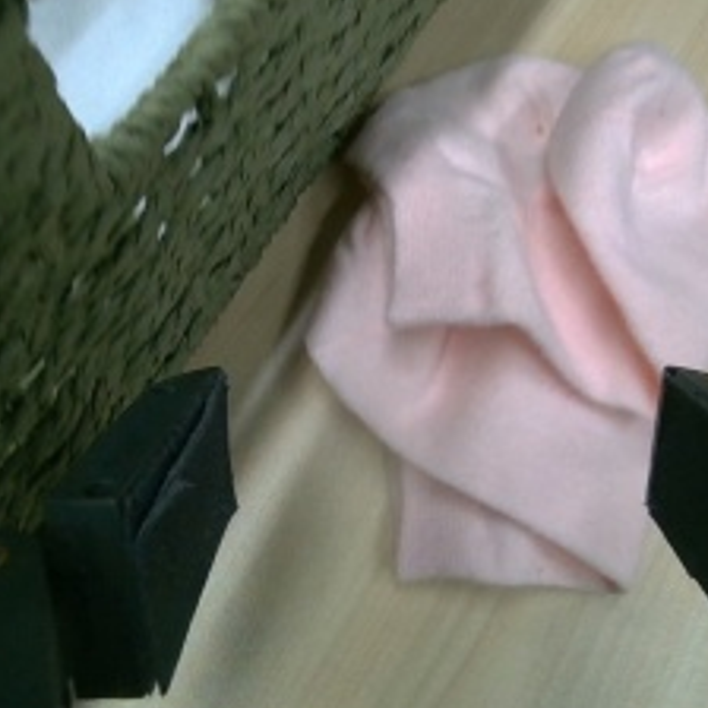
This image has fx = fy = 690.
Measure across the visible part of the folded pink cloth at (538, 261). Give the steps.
Actual size ~ 13.4 cm
Opposite edges: (421, 575), (617, 51)
Apparent size = sqrt((617 - 421)**2 + (575 - 51)**2) = 559 px
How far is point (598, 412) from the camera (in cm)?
15.3
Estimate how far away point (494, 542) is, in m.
0.149
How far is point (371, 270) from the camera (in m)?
0.153
